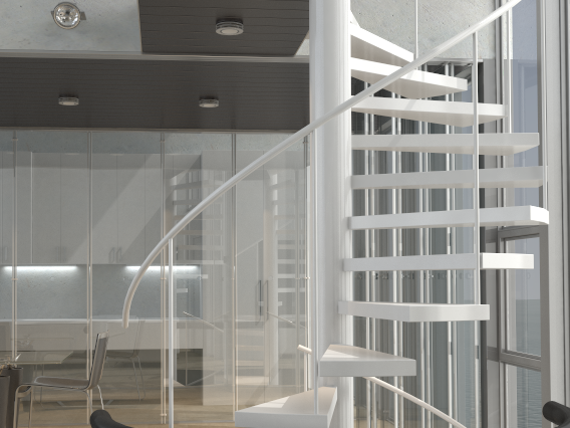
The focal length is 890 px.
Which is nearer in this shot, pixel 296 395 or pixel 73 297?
pixel 296 395

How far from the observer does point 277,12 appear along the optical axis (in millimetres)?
4705

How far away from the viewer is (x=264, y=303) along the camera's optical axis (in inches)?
324

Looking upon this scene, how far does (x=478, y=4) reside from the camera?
580 cm

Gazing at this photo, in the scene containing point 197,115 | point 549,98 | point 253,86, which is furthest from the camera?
point 197,115

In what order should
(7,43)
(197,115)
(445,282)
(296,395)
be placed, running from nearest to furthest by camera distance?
(296,395)
(7,43)
(445,282)
(197,115)

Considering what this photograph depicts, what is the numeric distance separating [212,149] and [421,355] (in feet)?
11.2

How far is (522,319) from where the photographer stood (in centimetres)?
538

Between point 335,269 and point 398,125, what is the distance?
1.78 metres

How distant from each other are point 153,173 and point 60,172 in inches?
33.0

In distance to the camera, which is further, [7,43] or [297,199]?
[297,199]

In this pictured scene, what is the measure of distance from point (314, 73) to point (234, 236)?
4.09 meters

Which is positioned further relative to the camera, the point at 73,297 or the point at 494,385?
the point at 73,297

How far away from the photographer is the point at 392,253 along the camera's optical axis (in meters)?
5.65

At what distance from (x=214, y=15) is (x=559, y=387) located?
267 cm

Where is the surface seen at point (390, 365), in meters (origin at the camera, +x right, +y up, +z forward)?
(0.39, -0.56, 3.29)

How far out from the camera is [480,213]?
384 centimetres

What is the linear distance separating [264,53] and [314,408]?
2836 mm

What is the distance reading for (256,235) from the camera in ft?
27.1

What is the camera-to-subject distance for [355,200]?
5840mm

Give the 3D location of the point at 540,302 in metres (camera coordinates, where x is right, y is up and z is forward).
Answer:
(1.38, -0.48, 4.86)

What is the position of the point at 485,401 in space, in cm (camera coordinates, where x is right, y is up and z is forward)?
(127, -119, 564)

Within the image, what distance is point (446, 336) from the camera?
568 centimetres
